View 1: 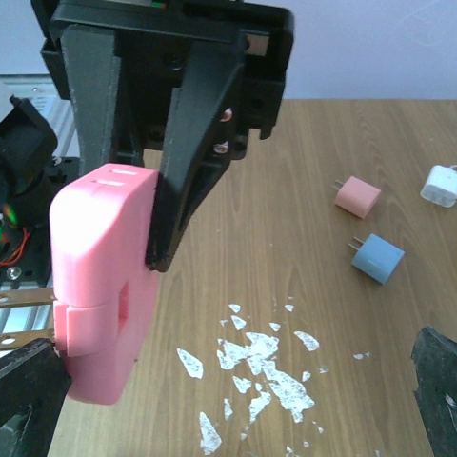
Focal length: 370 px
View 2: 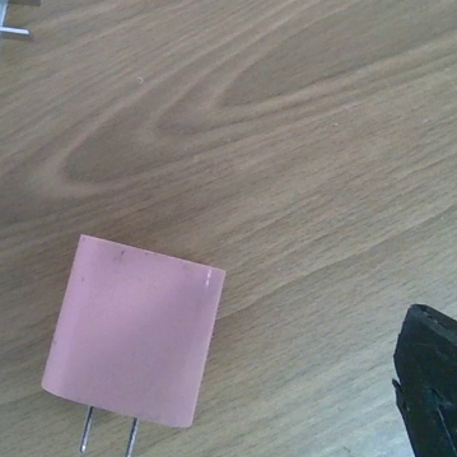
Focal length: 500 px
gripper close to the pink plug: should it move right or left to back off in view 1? Left.
